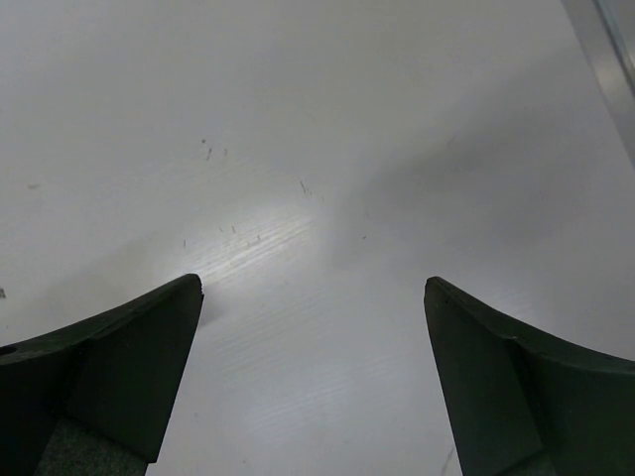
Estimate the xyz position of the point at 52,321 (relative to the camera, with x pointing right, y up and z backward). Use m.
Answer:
(-0.259, -0.082, -0.364)

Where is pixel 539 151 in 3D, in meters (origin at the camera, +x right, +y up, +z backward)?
(0.164, 0.064, -0.297)

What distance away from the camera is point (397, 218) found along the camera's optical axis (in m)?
0.315

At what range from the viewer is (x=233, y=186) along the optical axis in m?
0.328

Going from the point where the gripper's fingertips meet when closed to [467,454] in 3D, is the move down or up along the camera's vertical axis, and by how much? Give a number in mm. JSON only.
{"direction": "down", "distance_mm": 40}

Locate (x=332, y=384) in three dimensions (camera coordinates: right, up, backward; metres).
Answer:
(0.006, -0.130, -0.339)

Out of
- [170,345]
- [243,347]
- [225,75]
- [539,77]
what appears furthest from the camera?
[243,347]

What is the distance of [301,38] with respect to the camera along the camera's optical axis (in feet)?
1.008

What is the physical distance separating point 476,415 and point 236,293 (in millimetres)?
268

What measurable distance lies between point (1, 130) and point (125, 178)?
125 millimetres

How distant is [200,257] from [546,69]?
12.35 inches

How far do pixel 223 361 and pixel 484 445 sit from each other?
0.293m

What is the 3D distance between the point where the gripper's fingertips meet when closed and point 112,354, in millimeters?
75

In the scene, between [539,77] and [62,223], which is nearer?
[539,77]

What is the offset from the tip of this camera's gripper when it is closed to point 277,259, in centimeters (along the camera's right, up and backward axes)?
(-3.6, -0.1, -18.2)

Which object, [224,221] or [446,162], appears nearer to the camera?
[446,162]

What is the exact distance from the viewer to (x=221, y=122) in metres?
0.323

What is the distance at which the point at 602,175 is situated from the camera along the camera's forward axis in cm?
29.4

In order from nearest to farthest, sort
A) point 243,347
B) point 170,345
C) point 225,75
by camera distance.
point 170,345 → point 225,75 → point 243,347

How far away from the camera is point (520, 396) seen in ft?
0.248

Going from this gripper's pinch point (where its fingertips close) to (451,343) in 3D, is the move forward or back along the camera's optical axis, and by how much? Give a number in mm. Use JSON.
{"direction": "back", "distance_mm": 32}

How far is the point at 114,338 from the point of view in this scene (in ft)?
0.294

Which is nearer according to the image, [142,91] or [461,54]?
[461,54]

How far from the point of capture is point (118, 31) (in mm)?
324

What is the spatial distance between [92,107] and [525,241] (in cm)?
37.9

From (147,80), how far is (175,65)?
0.028m

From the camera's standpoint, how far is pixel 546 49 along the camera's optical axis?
288 millimetres
